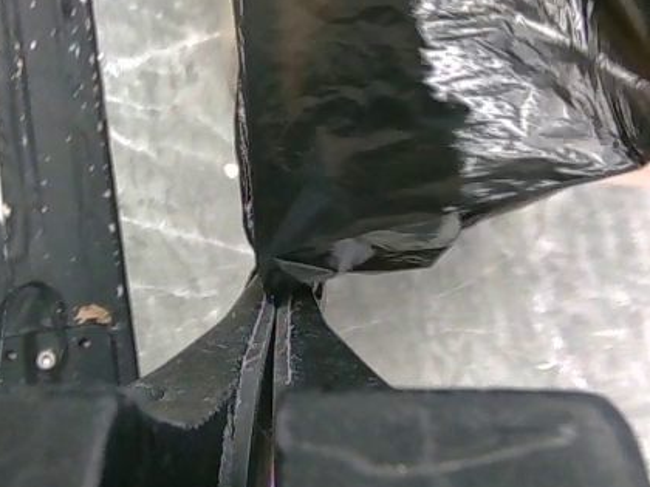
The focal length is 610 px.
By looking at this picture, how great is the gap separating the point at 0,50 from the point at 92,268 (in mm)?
140

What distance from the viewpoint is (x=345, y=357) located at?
3.60 inches

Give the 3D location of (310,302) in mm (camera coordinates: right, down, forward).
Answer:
(-3, 12, 122)

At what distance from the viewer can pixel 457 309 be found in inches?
16.93

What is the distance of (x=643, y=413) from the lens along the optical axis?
1.553 feet

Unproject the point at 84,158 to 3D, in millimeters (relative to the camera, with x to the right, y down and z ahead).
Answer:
(-146, -52, 360)

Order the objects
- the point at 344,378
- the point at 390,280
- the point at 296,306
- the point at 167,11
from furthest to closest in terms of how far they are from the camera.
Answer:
the point at 390,280, the point at 167,11, the point at 296,306, the point at 344,378

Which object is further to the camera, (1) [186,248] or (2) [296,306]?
(1) [186,248]

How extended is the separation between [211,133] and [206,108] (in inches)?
0.63

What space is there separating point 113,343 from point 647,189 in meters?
0.407

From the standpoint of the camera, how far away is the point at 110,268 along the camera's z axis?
0.364 metres

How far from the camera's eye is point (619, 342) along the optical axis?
0.468 m

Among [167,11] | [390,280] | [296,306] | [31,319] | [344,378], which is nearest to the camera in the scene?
[344,378]

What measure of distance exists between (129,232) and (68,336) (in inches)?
2.75

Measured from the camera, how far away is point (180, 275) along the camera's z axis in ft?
1.237

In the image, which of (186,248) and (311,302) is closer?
(311,302)

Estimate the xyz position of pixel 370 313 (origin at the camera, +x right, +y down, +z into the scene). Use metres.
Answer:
(0.030, 0.046, 0.412)

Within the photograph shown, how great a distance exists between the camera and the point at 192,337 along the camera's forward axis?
37.9 cm

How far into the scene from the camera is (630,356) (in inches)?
18.53

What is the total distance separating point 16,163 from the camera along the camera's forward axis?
1.144 ft

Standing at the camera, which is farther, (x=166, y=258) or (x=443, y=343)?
(x=443, y=343)

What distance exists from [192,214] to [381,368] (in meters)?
0.162
